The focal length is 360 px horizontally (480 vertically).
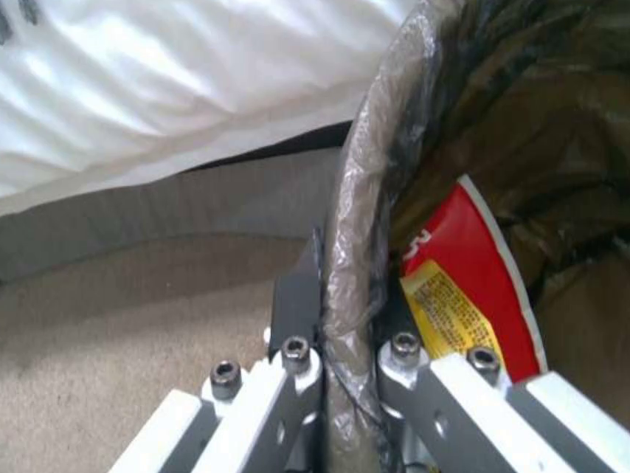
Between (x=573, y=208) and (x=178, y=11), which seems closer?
(x=573, y=208)

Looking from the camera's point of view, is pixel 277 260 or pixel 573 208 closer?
pixel 573 208

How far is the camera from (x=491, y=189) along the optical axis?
235mm

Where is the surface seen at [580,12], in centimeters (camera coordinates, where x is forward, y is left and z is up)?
(16.5, -11.7, 7.4)

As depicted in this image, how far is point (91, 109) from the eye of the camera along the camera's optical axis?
0.36 metres

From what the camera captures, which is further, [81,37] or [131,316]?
[131,316]

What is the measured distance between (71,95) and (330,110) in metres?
0.27

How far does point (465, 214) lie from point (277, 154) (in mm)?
381

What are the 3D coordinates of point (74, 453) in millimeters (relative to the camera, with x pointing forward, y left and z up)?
(502, 353, -239)

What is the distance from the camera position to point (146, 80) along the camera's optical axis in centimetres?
35.7

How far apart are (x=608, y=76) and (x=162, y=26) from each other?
1.129 ft

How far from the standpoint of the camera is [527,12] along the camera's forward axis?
0.516ft

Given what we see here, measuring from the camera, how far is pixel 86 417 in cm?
53.0

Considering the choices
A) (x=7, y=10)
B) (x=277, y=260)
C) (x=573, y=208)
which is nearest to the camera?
(x=573, y=208)

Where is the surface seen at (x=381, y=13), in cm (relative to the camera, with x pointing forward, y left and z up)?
(37.5, -6.7, 17.1)

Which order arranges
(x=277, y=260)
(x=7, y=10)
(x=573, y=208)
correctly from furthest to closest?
(x=277, y=260) → (x=7, y=10) → (x=573, y=208)

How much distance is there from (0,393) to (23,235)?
0.717 ft

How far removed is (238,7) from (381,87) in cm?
27.4

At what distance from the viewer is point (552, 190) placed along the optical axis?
240mm

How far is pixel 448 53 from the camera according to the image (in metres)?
0.14

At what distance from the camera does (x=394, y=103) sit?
0.402 feet

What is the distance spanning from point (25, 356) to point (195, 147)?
0.47 metres

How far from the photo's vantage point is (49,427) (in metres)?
0.53
